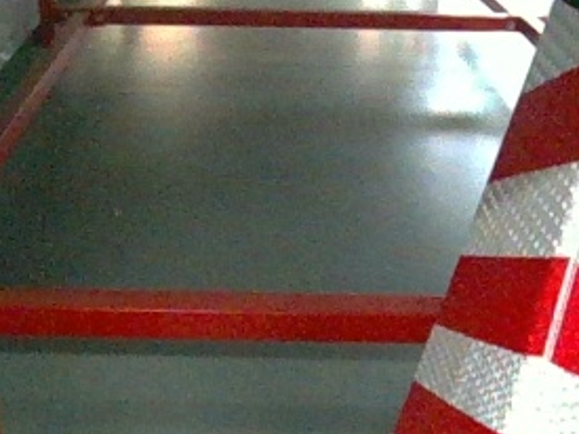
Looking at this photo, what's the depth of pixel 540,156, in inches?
I'd estimate 22.2 inches.
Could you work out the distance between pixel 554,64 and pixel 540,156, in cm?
That's roughly 5.9 centimetres.
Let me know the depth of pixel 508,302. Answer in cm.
It's roughly 58.4 centimetres from the lens.
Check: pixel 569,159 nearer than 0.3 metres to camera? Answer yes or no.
no
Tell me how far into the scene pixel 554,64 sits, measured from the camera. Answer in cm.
It's 56.1 centimetres away.
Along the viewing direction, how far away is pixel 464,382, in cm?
About 63.6 centimetres from the camera.
